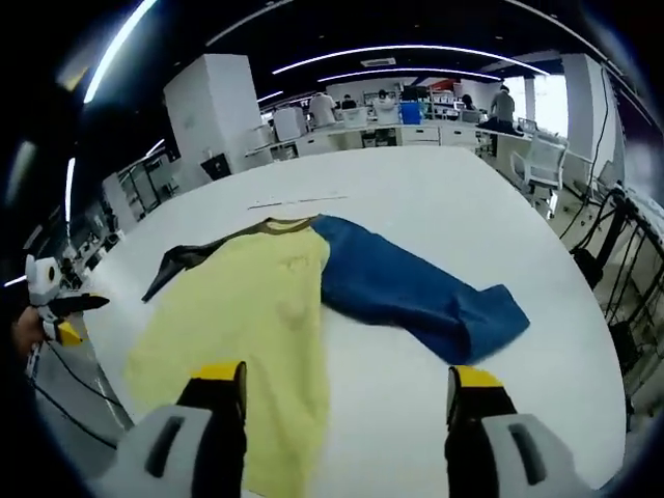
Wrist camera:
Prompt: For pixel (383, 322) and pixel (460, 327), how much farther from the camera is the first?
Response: 4.0 cm, approximately.

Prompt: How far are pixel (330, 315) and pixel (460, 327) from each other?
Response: Looks like 14.0 cm.

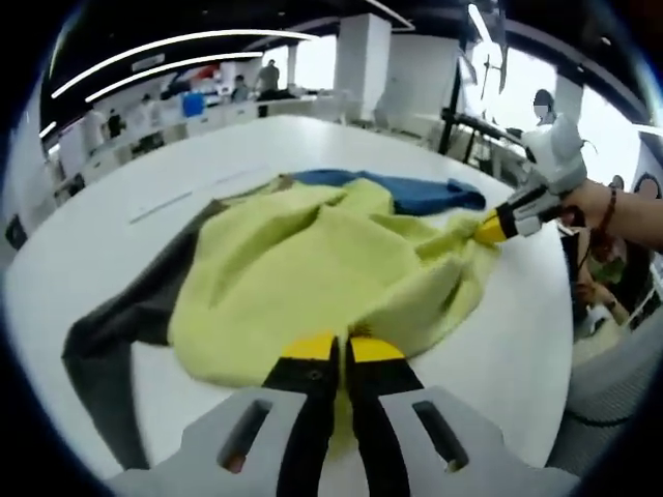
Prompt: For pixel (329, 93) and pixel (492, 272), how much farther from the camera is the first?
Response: 189.4 cm, approximately.

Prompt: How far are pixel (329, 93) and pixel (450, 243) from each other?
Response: Looks like 255.5 cm.

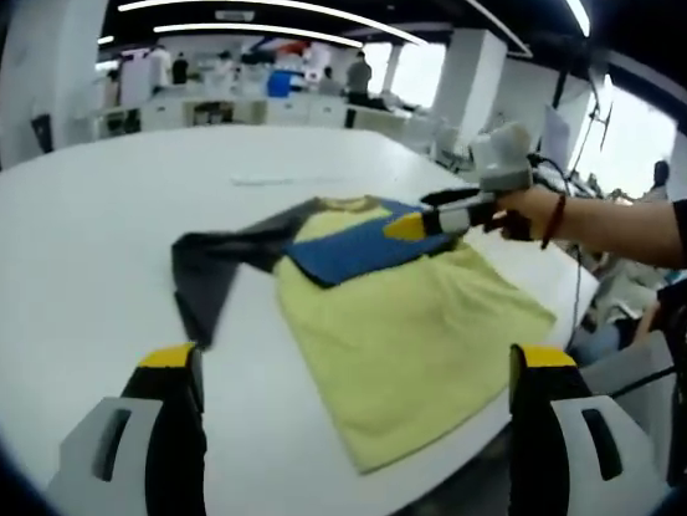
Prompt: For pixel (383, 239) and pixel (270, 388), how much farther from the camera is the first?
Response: 20.9 cm, approximately.

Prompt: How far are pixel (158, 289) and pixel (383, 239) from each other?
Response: Looks like 33.8 cm.

